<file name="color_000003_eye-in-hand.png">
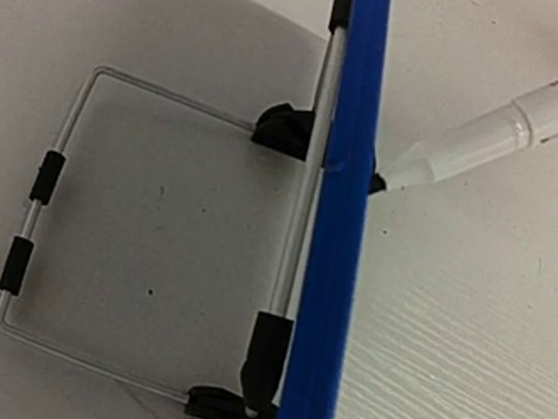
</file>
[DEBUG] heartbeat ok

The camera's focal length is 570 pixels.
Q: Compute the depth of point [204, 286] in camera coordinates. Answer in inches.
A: 11
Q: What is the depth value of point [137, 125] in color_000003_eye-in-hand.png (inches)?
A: 12
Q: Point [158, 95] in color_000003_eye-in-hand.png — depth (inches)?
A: 13
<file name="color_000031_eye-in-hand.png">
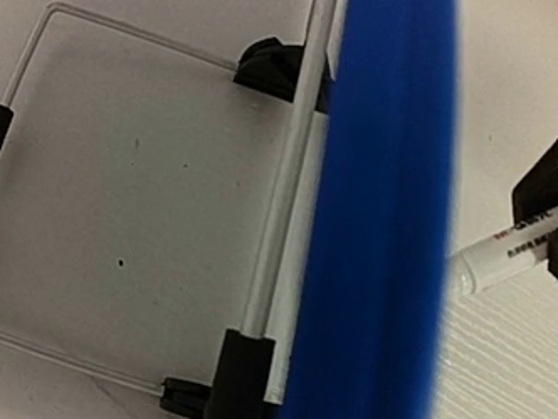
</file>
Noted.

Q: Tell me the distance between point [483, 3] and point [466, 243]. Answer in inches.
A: 7
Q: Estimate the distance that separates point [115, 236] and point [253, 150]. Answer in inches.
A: 3
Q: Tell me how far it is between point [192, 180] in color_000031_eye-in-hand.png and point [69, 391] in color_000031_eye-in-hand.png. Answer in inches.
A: 4
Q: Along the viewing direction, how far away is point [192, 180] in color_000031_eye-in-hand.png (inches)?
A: 10
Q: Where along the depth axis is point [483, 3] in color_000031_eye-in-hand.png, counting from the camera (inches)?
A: 14
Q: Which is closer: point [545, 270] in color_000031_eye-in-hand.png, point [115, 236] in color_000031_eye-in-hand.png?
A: point [115, 236] in color_000031_eye-in-hand.png
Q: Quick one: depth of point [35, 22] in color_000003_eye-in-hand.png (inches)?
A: 13
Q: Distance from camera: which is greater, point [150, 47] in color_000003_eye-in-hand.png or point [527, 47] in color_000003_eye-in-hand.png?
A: point [527, 47] in color_000003_eye-in-hand.png
